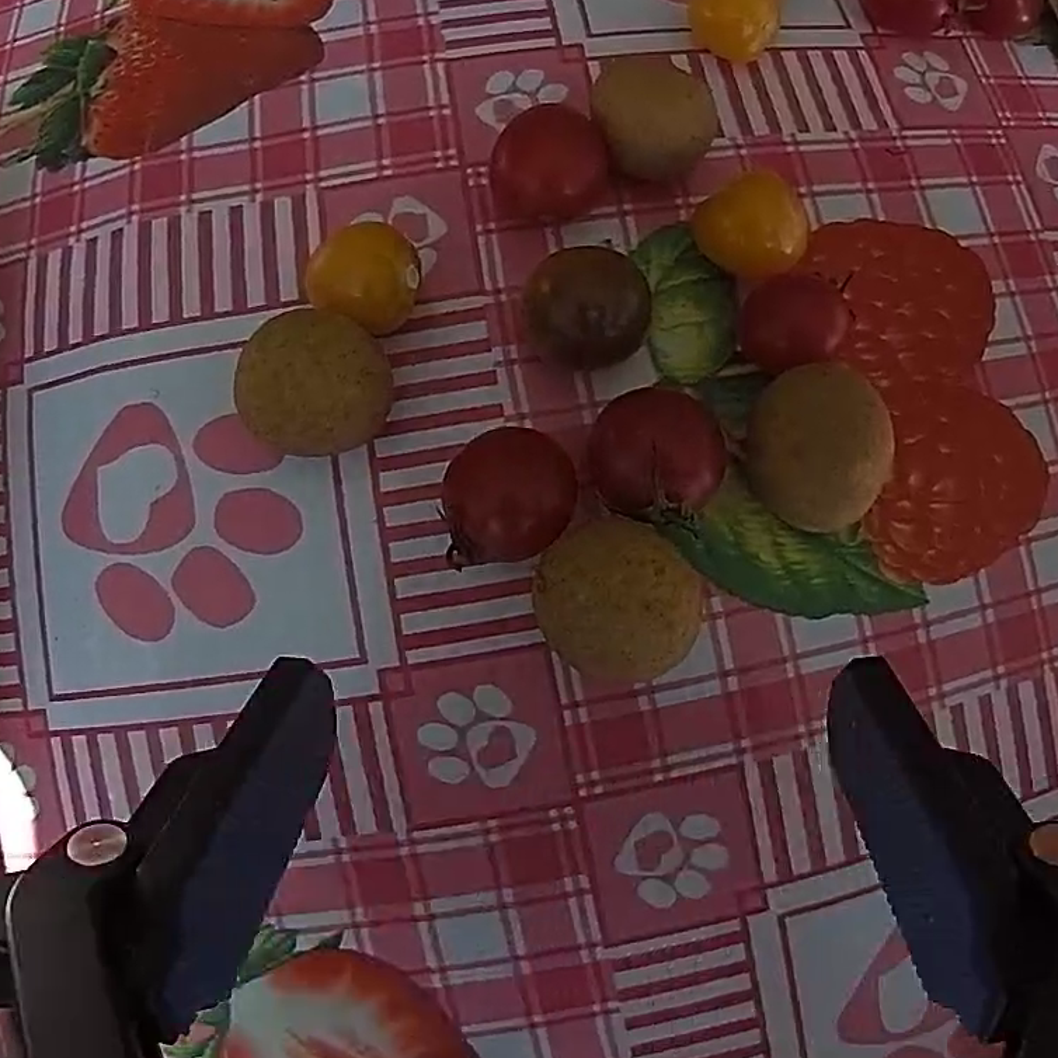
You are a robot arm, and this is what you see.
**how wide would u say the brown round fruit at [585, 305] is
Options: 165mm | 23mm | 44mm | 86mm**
23mm

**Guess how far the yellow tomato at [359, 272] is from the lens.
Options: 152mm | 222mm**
152mm

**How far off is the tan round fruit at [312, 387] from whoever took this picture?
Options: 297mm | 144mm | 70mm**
144mm

